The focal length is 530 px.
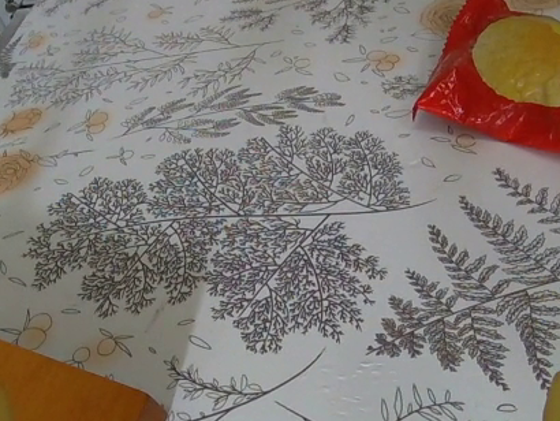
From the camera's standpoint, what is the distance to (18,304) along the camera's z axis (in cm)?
20.1

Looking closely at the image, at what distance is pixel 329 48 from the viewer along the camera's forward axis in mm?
276

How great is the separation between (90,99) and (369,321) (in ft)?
0.638

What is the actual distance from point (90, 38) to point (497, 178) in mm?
251

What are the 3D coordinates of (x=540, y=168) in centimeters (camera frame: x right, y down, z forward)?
(9.9, -1.6, 20.4)

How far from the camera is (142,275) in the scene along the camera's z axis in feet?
0.659

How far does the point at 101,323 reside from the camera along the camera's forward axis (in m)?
0.189

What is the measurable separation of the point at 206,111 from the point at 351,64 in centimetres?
7.5

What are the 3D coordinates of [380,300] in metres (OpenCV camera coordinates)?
(0.033, 0.030, 0.178)

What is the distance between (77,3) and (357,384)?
1.056 feet

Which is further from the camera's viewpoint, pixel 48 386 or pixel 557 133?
pixel 557 133

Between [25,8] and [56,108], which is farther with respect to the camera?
[25,8]

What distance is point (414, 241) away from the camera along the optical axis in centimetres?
19.1

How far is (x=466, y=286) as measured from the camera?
0.177 metres

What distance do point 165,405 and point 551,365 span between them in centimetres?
11.7

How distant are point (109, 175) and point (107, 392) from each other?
0.372ft

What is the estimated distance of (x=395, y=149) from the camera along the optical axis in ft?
0.727

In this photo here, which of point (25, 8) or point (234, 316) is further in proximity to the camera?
point (25, 8)

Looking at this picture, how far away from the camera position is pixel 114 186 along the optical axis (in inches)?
9.23

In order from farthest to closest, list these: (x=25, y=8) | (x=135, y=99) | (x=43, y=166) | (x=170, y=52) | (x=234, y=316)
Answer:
(x=25, y=8) > (x=170, y=52) > (x=135, y=99) > (x=43, y=166) > (x=234, y=316)

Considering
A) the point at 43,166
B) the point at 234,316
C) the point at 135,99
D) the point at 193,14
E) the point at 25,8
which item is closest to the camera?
the point at 234,316

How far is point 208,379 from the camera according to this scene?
0.557 feet

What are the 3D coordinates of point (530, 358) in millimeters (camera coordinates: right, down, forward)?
(74, 44, 158)
